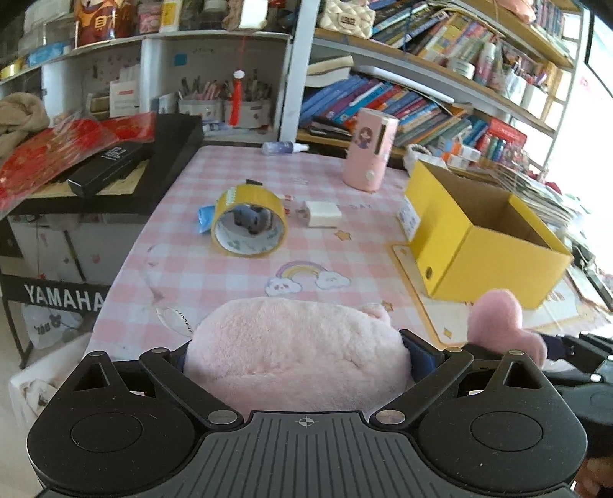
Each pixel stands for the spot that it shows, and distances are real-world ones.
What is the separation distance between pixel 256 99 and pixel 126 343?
0.783 metres

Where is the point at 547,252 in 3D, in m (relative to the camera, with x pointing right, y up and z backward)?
(0.334, 0.017, -0.296)

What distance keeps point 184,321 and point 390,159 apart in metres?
0.716

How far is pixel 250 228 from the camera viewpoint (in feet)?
1.291

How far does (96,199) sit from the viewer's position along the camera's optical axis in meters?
0.401

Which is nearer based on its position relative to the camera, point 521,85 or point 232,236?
point 232,236

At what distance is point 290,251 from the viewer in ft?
1.245

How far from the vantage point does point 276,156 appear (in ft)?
2.120

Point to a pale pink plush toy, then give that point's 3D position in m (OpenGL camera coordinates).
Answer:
[295, 345], at (-0.005, -0.028, -0.098)

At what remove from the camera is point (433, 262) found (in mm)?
359

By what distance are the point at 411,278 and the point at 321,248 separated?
5.24 inches

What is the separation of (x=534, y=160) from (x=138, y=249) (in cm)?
128.3

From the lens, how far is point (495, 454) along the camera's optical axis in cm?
4.0

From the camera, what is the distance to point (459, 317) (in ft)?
1.109

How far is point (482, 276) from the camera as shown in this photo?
32.9cm

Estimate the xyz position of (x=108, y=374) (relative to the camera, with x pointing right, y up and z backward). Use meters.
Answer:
(-0.062, -0.034, -0.069)

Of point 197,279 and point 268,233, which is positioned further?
point 268,233

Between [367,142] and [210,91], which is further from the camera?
[210,91]
